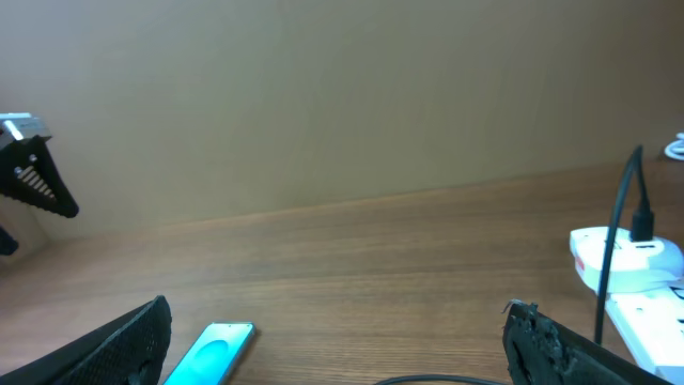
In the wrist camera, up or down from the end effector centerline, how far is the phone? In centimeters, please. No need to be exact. 24 down
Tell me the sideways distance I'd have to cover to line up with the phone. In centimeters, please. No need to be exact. 14 to the left
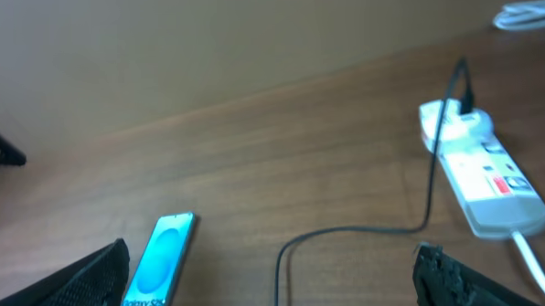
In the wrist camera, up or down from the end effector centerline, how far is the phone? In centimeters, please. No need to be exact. 24 down
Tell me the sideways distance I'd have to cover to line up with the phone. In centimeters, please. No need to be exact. 15 to the left
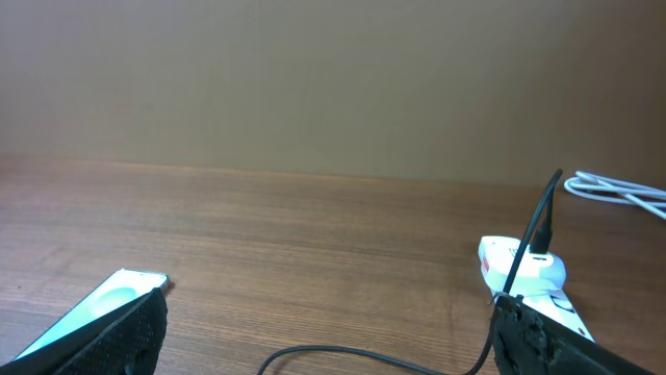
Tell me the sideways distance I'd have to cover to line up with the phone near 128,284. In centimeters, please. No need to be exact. 22 to the left
